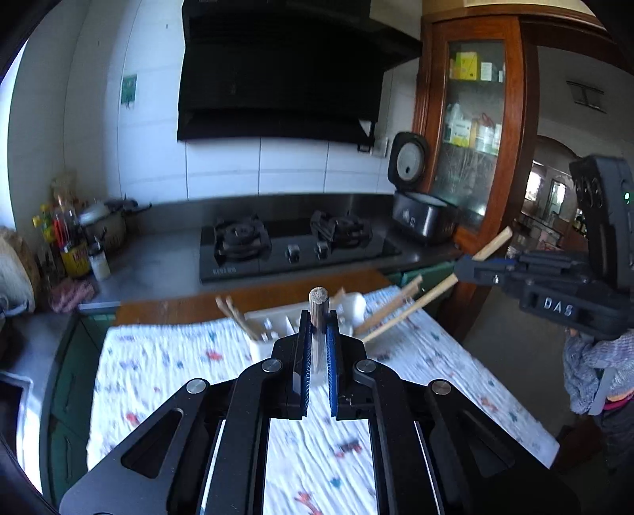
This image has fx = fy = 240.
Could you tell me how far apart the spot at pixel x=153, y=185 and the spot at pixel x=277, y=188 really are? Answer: Roughly 57.7cm.
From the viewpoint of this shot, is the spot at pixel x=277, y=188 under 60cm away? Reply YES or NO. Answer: NO.
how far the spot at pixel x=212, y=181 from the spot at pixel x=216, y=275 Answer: Roughly 49.9cm.
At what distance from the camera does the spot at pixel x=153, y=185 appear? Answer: Roughly 84.7cm.
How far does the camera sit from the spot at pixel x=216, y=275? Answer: Roughly 68.2cm.
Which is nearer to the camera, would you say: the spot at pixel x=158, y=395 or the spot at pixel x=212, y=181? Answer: The spot at pixel x=158, y=395.
